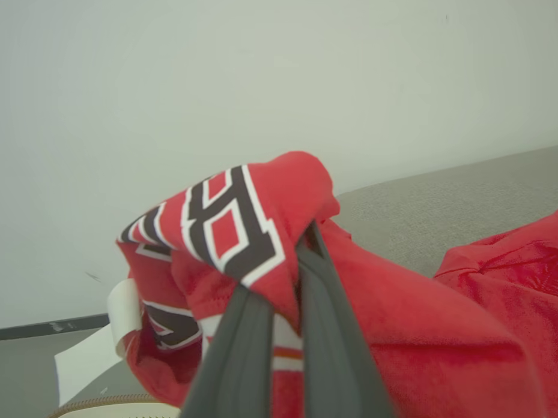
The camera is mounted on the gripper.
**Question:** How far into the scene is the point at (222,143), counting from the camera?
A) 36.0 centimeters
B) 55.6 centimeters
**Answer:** B)

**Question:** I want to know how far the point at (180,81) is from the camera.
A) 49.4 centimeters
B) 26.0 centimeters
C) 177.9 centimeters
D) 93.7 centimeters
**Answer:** A)

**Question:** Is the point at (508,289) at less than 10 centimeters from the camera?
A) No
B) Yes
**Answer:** A)

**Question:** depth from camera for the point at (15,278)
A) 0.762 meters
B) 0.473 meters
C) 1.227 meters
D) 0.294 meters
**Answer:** A)

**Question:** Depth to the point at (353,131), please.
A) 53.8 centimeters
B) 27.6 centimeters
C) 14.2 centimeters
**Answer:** A)

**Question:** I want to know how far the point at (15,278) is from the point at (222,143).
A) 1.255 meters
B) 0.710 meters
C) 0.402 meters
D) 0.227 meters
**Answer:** B)

